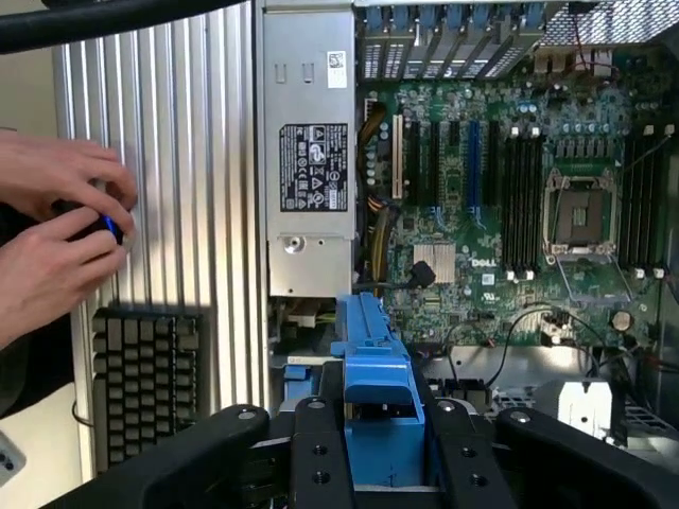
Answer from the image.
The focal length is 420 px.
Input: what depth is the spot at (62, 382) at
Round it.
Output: 0.58 m.
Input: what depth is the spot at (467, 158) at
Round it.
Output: 0.45 m.
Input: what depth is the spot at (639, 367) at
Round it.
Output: 0.46 m.
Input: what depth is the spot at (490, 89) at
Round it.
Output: 0.44 m.
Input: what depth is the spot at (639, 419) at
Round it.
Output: 0.41 m.
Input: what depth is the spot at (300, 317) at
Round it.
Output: 0.39 m.
